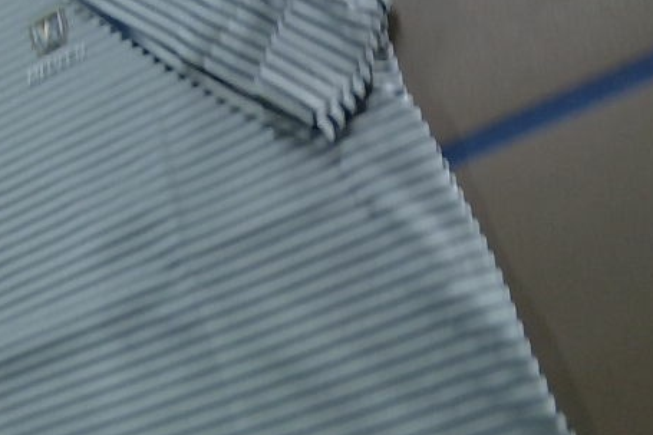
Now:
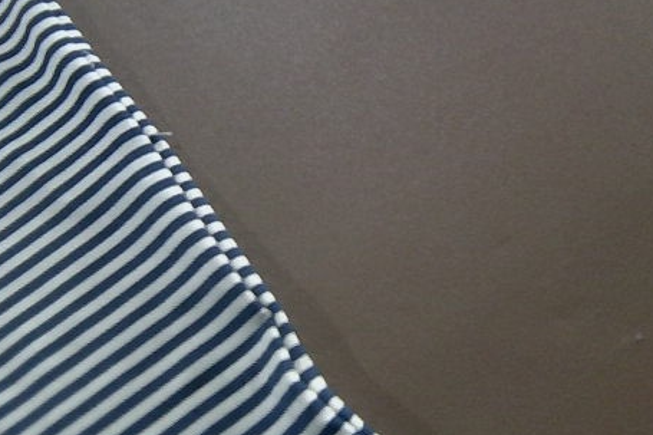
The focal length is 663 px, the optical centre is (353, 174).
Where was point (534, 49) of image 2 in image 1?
out of view
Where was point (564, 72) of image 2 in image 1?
out of view
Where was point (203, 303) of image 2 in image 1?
out of view
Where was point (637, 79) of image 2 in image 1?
out of view
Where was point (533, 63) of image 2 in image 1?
out of view
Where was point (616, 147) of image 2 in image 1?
out of view
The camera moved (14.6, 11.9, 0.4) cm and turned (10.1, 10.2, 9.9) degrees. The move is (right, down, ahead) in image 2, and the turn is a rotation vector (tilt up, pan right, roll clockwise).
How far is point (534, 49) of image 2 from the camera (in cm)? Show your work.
In image 1: out of view, so can't triangulate
Estimated depth ≈ 18.8 cm
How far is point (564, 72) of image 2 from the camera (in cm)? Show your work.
In image 1: out of view, so can't triangulate
Estimated depth ≈ 18.5 cm
